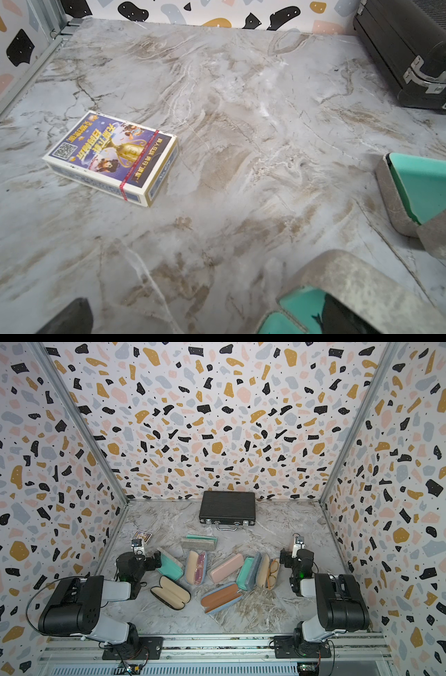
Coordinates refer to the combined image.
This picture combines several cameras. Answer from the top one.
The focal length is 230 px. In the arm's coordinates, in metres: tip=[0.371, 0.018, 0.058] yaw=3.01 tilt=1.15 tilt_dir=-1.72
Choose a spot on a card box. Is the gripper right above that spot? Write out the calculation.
Card box: at (110, 157)
Going straight down, the gripper lands at: (202, 328)
Gap right in the image ≈ -0.072 m
Gap up in the image ≈ 0.104 m
Image right, in the arm's axes = (cos(yaw), sin(yaw)) = (cos(3.01), sin(3.01)) = (-0.991, 0.131)
Image up, in the arm's axes = (-sin(yaw), cos(yaw)) = (-0.131, -0.991)
Move = gap right * image right + gap up * image up = -0.072 * (-0.991, 0.131) + 0.104 * (-0.131, -0.991) = (0.058, -0.112) m
New position = tip + move = (0.371, 0.018) + (0.058, -0.112) = (0.429, -0.094) m
Length of the move = sqrt(0.058^2 + (-0.112)^2) = 0.126 m
Lined up (within 0.02 m)? 0.126 >= 0.02, so no
